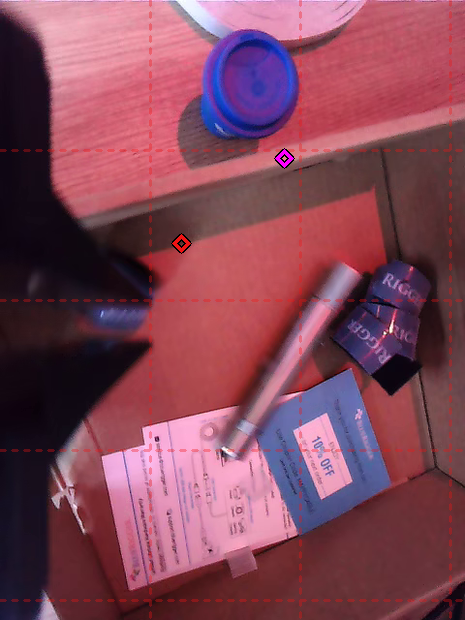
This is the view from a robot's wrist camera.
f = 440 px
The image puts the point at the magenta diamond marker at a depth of 147 mm.
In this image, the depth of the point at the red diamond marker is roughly 211 mm.
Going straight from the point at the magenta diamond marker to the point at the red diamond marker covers 79 mm.
